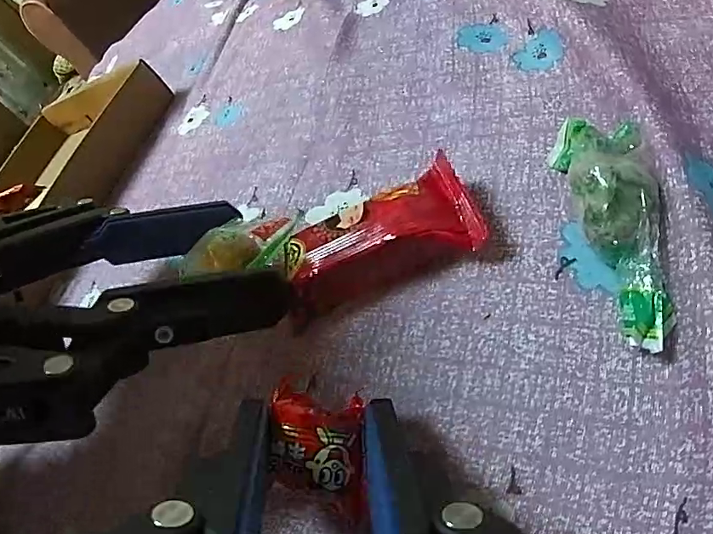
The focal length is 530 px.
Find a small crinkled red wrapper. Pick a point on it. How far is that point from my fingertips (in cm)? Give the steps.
Where the fingertips would meet: at (317, 431), depth ≈ 12.9 cm
Small crinkled red wrapper: at (424, 222), depth ≈ 13.5 cm
Forward = object depth - fingertip depth = 13.5 - 12.9 = 0.6 cm
Right of the fingertips ≈ 2.8 cm
Down from the fingertips ≈ -5.4 cm
Straight-line distance = √(forward² + right² + down²) = √(0.6² + 2.8² + (-5.4)²) = 6.1 cm
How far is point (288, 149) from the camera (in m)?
0.22
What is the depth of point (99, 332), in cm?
12.1
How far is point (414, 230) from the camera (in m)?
0.14
